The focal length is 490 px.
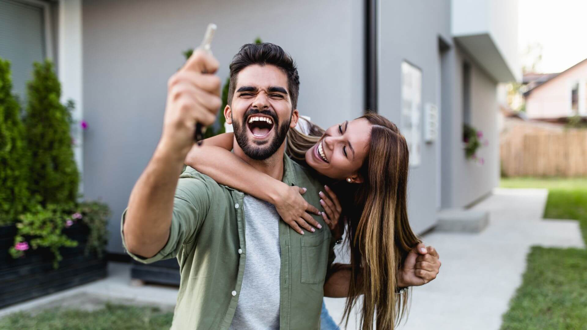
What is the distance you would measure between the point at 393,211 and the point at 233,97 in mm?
689

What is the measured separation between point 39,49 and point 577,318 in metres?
5.55

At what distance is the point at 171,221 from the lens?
1195 mm

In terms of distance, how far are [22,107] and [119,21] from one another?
1370 millimetres

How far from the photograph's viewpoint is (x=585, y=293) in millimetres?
4125

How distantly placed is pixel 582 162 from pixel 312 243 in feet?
69.1

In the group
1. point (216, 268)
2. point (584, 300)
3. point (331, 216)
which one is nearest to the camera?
point (216, 268)

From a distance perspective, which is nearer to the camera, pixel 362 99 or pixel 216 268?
pixel 216 268

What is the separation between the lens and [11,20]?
4867mm

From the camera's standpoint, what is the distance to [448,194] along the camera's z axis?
852cm

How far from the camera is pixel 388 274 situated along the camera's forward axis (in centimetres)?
171

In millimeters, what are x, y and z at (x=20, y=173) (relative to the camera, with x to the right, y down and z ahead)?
(-2324, 69, 4164)

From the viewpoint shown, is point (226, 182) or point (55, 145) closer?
point (226, 182)

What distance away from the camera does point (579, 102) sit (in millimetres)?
25344

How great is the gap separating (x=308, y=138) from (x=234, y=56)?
0.59 meters

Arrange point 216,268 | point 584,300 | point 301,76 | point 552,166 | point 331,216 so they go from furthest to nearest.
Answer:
point 552,166, point 301,76, point 584,300, point 331,216, point 216,268

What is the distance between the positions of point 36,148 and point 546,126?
2458 centimetres

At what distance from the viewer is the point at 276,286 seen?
162 centimetres

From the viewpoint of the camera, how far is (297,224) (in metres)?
1.69

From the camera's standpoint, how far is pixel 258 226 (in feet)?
5.46

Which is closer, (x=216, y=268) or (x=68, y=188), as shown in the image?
(x=216, y=268)

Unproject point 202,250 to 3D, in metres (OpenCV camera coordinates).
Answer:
(-0.28, 0.26, 1.51)

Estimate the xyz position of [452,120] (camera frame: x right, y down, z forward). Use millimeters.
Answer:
(2710, -752, 8328)
